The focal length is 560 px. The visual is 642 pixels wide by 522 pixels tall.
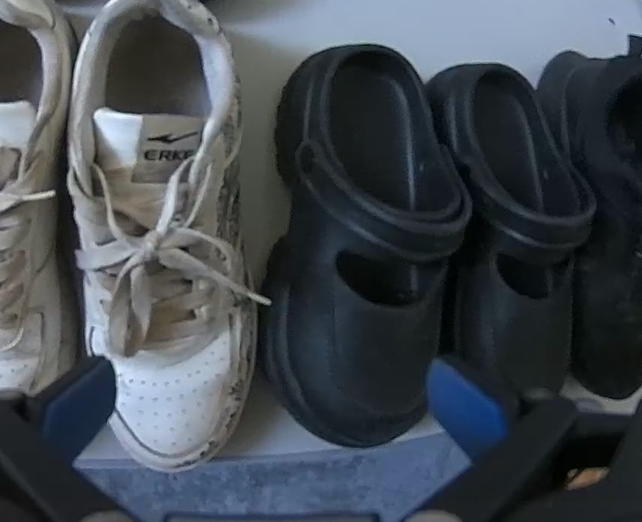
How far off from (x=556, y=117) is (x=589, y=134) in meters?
0.036

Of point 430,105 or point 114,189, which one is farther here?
point 430,105

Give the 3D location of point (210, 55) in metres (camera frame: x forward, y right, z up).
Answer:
(0.285, -0.060, 0.113)

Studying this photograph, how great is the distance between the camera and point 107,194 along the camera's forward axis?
0.788ft

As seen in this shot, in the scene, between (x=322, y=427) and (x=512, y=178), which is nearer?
(x=322, y=427)

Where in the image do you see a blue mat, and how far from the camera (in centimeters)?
(276, 476), 38.1 centimeters

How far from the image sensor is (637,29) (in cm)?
48.7

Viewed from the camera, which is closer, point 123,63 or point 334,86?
point 123,63

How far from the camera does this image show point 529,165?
0.380 meters

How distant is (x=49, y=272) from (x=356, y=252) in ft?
0.565

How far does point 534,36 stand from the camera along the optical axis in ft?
1.452

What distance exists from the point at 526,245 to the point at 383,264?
93 mm

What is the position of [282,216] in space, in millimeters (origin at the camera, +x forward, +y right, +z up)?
(377, -26, 31)

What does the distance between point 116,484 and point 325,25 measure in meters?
0.367

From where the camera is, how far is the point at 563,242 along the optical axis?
1.073 ft

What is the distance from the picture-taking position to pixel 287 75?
37.9 cm

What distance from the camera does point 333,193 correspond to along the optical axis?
29.7 centimetres

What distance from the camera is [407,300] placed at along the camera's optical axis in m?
0.327
